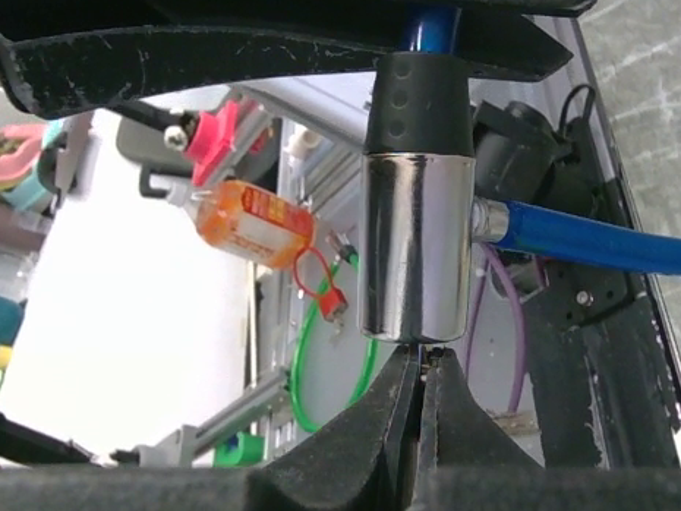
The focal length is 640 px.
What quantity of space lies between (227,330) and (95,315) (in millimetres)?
566

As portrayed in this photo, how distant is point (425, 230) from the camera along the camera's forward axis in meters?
0.126

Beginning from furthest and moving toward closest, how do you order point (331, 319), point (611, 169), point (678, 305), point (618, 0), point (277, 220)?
point (277, 220) > point (331, 319) > point (618, 0) > point (611, 169) > point (678, 305)

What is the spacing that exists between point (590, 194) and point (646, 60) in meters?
0.140

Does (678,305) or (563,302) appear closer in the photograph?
(678,305)

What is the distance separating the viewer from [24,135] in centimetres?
296.5

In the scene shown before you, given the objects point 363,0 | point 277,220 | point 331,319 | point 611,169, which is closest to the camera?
point 363,0

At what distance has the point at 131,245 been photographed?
307.9 centimetres

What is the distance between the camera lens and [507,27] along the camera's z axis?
0.147 metres

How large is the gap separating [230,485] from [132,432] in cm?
279.8

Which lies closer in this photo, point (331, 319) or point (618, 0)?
point (618, 0)

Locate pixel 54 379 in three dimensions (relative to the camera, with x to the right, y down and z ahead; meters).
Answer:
(-1.057, 0.474, 2.596)

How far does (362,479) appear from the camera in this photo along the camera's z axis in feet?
0.224

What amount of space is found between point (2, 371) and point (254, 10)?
272.2 centimetres

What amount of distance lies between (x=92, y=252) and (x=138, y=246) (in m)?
0.197

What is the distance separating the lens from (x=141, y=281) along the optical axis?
3.001 metres

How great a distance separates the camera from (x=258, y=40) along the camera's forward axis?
0.150 m

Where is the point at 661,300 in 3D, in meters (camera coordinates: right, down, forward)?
(0.232, 0.033, 0.428)

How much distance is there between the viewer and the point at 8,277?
9.672ft

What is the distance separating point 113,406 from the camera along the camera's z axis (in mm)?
2650

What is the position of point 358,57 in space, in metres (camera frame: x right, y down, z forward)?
(0.005, -0.046, 0.151)

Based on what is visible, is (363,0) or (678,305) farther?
(678,305)

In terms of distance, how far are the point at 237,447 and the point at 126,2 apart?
2.789ft
